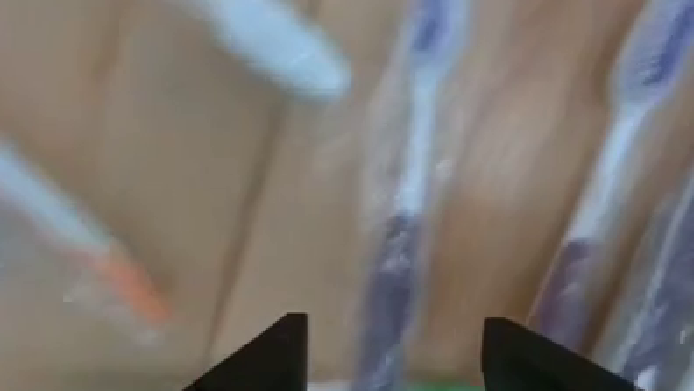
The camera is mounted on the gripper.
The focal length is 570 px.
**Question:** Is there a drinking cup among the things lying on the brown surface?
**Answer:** No, there's no cup in view.

**Question:** How far does the camera sit from the purple-handled brush at (393, 302)? Answer in cm. Don't use digits.
**Answer:** fourteen centimetres

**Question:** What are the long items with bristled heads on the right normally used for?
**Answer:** Cleaning teeth

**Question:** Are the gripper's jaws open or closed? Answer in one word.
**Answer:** Open

